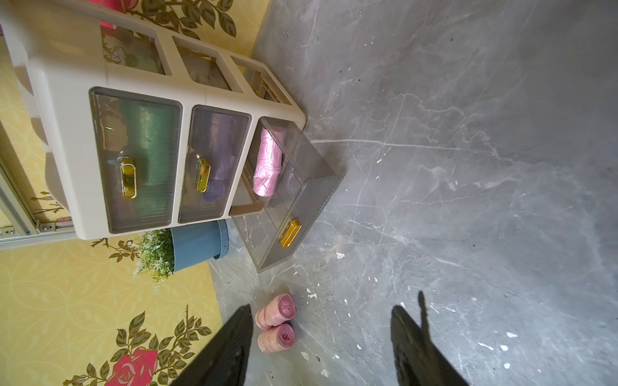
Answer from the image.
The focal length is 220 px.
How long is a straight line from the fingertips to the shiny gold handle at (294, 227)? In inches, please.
7.3
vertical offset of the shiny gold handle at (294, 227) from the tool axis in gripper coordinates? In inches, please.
2.9 down
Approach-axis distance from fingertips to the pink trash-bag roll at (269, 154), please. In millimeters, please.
262
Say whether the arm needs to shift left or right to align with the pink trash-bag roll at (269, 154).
left
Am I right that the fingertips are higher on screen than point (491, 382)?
yes
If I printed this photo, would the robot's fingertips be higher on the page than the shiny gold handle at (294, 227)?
no
